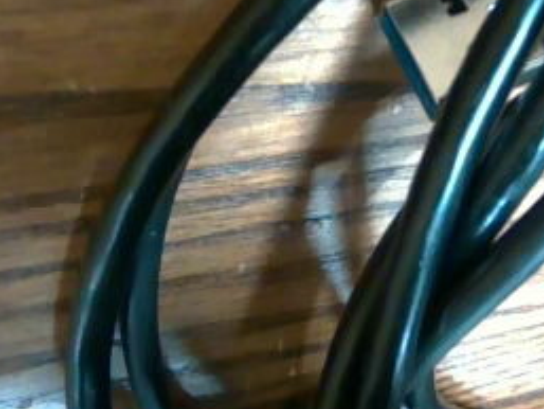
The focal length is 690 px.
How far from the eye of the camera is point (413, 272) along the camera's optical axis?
7.1cm

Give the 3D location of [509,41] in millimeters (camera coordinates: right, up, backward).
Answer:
(23, 16, -64)

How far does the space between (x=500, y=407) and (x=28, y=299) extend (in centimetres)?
7.4

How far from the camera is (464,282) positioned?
0.242ft

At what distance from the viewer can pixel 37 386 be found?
82 millimetres

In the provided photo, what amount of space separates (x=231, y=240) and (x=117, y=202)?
0.014 m

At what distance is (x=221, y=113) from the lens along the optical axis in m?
0.071

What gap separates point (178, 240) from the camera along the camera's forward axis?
0.254 feet

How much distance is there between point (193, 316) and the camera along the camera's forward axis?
8.3 cm

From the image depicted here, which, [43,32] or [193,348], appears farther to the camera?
[193,348]

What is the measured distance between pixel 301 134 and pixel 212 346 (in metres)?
0.029

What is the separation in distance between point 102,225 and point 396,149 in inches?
1.31

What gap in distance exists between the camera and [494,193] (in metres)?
0.069

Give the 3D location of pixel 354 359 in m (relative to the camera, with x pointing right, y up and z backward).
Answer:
(0.010, -0.018, -0.079)

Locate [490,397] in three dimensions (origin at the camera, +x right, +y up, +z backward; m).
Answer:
(0.035, -0.031, -0.107)

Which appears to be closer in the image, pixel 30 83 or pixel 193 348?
pixel 30 83

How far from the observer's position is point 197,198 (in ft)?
0.247

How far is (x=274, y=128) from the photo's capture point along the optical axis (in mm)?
74
